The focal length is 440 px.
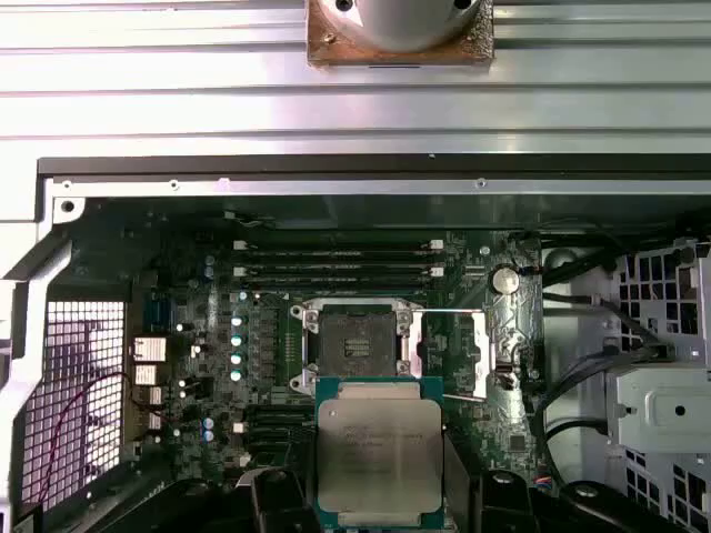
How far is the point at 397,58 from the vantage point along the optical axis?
1.205 ft

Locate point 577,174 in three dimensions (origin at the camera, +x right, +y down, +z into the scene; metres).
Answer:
(0.099, -0.043, 0.194)

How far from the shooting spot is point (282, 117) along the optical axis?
37.0cm

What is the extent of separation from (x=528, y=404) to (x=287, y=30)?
365 millimetres

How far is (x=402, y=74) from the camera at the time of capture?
0.37m

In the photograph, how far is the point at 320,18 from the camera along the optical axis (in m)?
0.37

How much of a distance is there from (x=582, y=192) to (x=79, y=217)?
0.23m

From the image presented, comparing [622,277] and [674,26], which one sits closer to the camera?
[622,277]

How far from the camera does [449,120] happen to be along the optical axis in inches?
14.42

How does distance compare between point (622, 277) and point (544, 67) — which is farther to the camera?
point (544, 67)

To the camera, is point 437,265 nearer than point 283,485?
No

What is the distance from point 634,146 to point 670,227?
0.09 m

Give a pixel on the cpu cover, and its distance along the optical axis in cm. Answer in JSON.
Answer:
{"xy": [453, 353], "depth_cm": 33.8}

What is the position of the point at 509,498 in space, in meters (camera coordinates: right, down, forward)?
(0.036, 0.052, 0.101)

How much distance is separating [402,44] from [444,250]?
173 millimetres

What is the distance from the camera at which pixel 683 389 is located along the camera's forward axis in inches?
9.96

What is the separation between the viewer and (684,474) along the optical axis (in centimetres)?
27.3

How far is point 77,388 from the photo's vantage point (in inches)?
10.11
